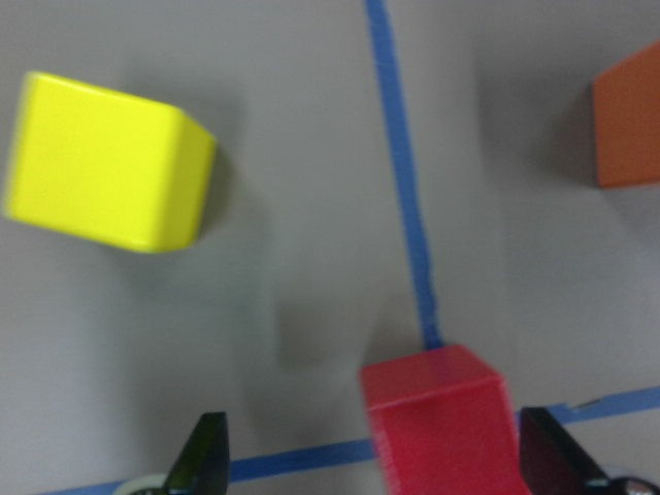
(1) Please tell me the depth of the point at [141, 269] as seen from the camera. (in centimetres) Return JSON.
Solution: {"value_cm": 20.7}
(2) Where along the depth axis is the point at [307, 186], counting from the camera, in centimetres? Return JSON.
Solution: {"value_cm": 20.7}
(3) Guess how far the point at [65, 429] is from the lens. (in centimetres) Return JSON.
Solution: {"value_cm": 20.9}
